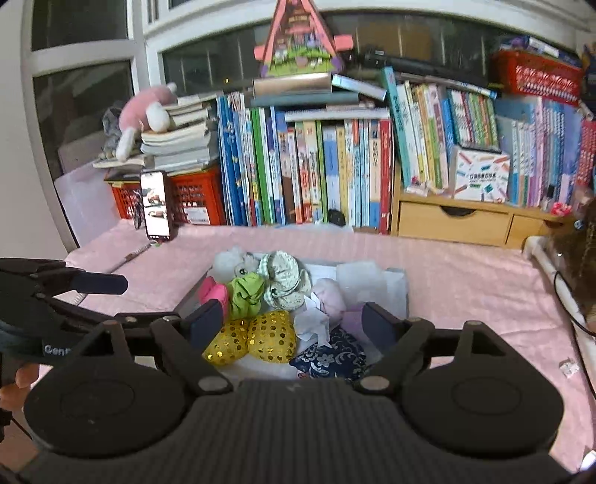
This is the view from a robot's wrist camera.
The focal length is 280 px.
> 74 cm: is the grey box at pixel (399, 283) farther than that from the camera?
No
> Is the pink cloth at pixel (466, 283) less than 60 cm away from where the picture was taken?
Yes
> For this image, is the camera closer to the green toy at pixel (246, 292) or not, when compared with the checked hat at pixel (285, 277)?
Yes
